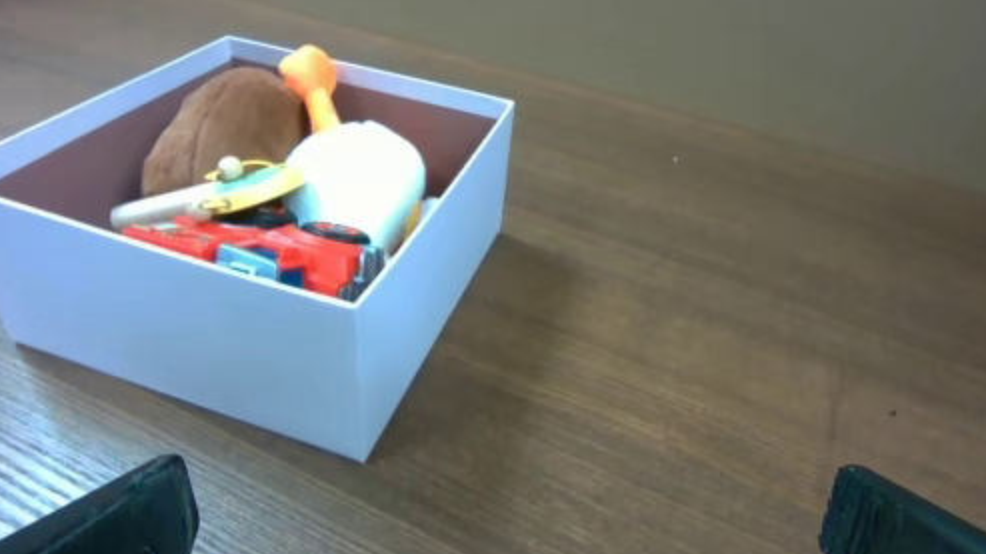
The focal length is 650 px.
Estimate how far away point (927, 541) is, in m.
0.074
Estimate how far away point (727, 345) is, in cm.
36.1
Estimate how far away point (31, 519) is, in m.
0.241
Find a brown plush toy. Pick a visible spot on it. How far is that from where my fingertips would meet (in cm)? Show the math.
Where the fingertips would meet: at (520, 492), depth ≈ 9.5 cm
Brown plush toy: at (241, 117), depth ≈ 32.9 cm
Ahead = object depth - fingertip depth = 32.9 - 9.5 = 23.4 cm
Right of the fingertips ≈ -14.3 cm
Down from the fingertips ≈ -10.4 cm
Total distance = sqrt(ahead^2 + right^2 + down^2) = sqrt(23.4^2 + (-14.3)^2 + (-10.4)^2) = 29.3 cm
